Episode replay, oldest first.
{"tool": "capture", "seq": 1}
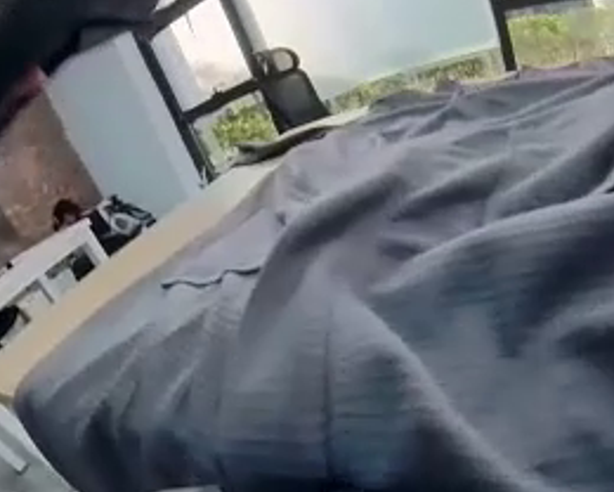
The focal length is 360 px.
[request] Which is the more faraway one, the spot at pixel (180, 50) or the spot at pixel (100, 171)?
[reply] the spot at pixel (100, 171)
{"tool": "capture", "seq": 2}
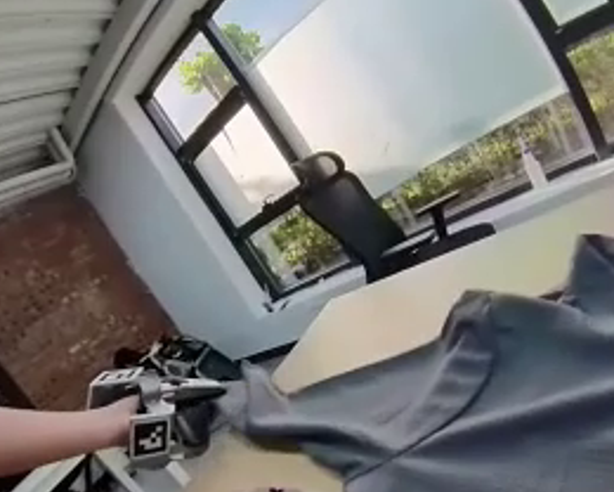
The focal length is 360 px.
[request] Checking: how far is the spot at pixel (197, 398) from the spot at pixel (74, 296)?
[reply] roughly 2.94 m
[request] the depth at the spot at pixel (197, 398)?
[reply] roughly 0.45 m
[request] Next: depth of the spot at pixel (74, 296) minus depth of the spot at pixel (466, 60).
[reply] roughly 0.85 m
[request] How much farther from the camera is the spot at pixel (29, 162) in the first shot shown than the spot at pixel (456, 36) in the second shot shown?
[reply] 0.83 m
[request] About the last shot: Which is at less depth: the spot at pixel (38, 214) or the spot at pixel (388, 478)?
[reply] the spot at pixel (388, 478)
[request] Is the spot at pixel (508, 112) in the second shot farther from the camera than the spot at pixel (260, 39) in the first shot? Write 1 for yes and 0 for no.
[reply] 0
